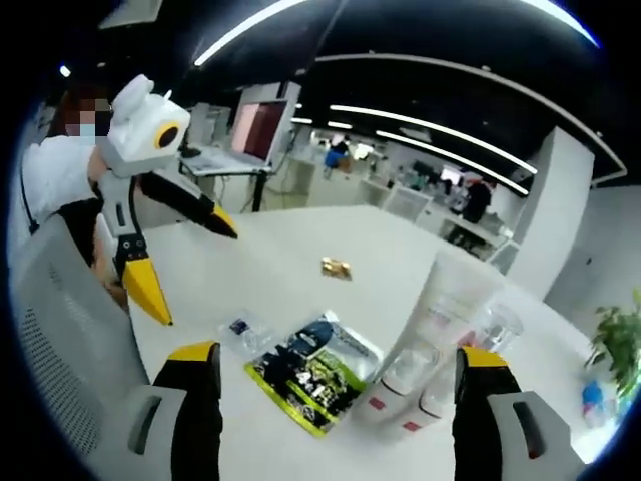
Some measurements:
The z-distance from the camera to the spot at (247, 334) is 0.25 m.
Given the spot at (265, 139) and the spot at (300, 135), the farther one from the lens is the spot at (300, 135).
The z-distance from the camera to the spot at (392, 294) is 0.43 m.
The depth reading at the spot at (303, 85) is 3.67 m.
